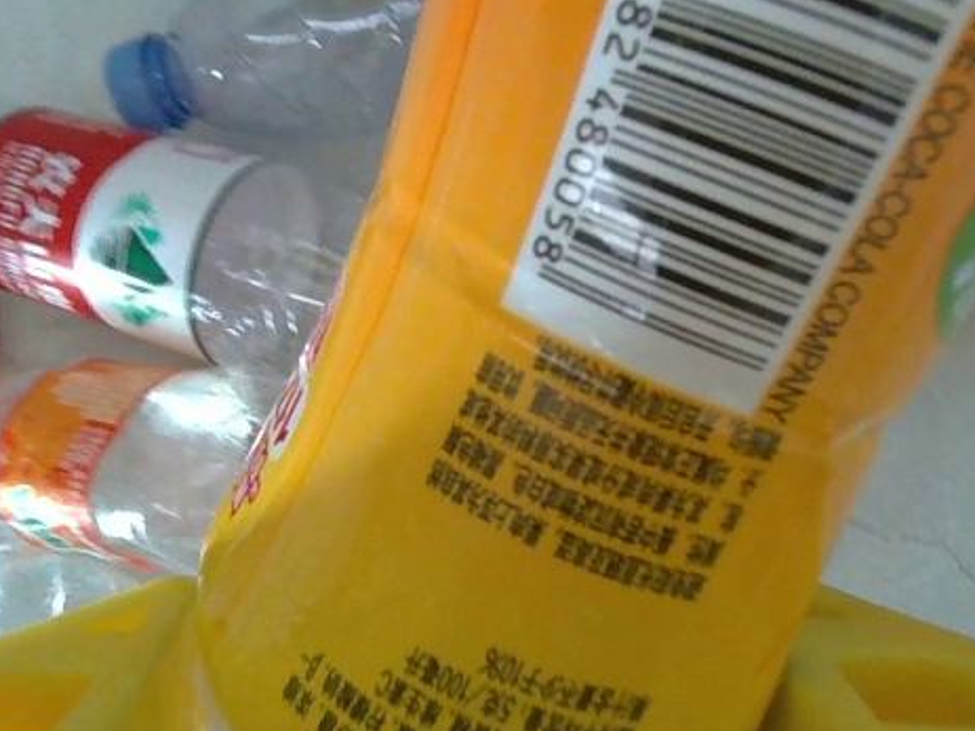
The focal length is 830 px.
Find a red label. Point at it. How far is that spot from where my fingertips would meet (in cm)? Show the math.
Where the fingertips would meet: pixel (454, 618), depth ≈ 9.3 cm
Red label: pixel (32, 171), depth ≈ 23.7 cm
Forward = object depth − fingertip depth = 23.7 − 9.3 = 14.4 cm
Right of the fingertips ≈ -11.9 cm
Down from the fingertips ≈ -7.4 cm
Distance = √(forward² + right² + down²) = √(14.4² + (-11.9)² + (-7.4)²) = 20.1 cm
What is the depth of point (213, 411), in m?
0.223
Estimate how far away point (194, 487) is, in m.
0.220
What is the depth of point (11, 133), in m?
0.245
